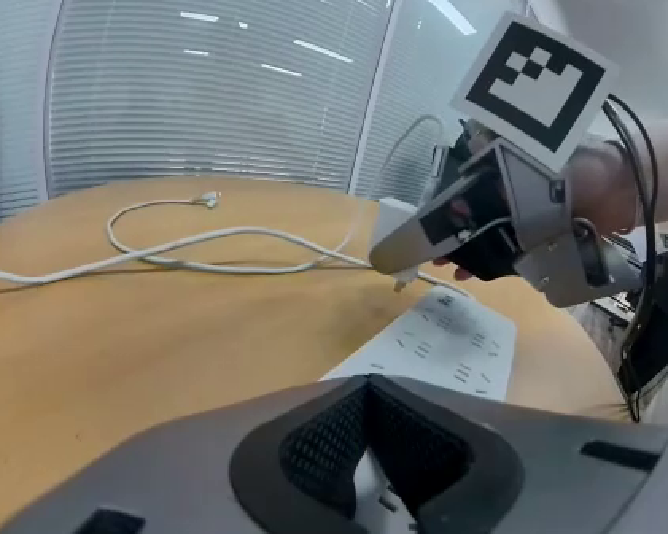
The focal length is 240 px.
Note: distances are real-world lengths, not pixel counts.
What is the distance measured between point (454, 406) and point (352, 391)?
0.130ft

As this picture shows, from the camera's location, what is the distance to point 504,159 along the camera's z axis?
0.341 feet

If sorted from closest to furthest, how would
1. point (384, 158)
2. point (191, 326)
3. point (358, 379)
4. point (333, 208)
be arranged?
point (358, 379), point (191, 326), point (333, 208), point (384, 158)

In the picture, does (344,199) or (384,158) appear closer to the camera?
(344,199)

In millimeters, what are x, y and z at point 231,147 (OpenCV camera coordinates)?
(-333, -377, 698)

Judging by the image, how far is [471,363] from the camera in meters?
0.137

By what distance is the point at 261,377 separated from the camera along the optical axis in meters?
0.135

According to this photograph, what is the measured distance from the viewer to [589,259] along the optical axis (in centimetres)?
9.9

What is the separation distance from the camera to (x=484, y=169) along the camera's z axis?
11.7 cm

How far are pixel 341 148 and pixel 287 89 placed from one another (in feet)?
0.961

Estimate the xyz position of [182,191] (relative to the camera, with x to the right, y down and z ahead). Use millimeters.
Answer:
(-344, -166, 490)

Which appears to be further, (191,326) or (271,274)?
(271,274)

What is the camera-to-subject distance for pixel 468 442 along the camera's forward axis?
6.0cm

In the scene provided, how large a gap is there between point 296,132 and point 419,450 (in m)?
0.890

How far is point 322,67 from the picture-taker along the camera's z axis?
26.60 inches

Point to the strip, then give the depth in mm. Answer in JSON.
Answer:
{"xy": [450, 339], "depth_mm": 157}

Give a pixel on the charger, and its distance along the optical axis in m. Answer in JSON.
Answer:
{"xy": [390, 215], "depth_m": 0.180}

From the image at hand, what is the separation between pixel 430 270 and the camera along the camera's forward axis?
1.060 ft

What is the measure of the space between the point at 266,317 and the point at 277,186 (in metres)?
0.609
